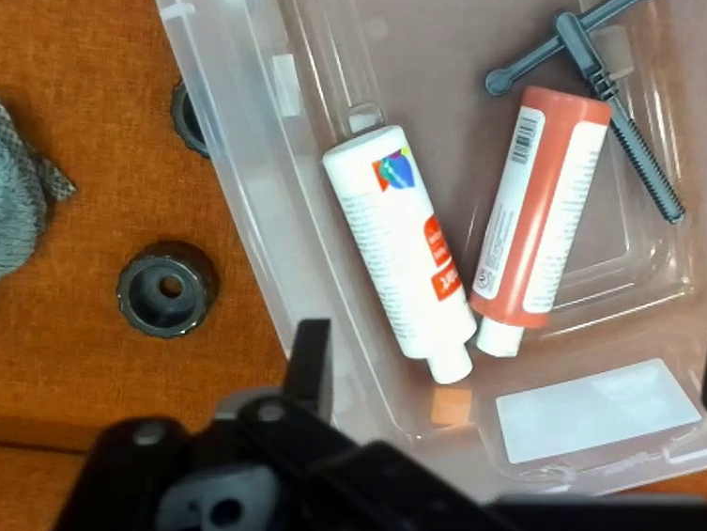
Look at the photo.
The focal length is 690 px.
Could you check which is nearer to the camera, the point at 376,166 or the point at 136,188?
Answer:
The point at 376,166.
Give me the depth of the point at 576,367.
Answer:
453 mm.
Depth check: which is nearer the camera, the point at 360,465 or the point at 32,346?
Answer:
The point at 360,465.
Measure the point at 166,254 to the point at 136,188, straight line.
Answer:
51 mm.
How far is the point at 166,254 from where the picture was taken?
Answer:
454 mm.
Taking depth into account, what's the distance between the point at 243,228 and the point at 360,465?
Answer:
245 mm.
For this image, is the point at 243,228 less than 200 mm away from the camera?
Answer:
No.
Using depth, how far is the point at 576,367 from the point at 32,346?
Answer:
381 mm.
